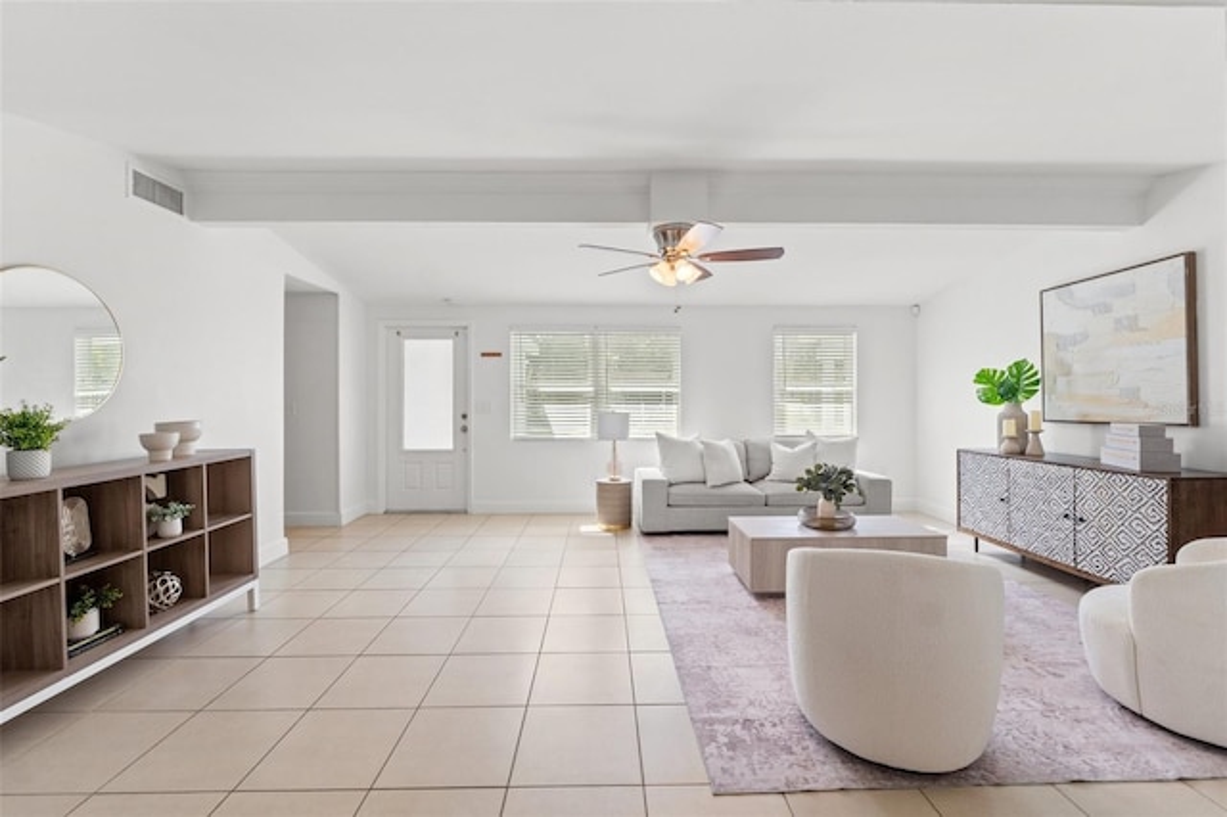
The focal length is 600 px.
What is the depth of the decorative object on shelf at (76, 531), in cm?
271.9
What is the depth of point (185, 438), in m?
3.434
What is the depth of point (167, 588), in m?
3.162
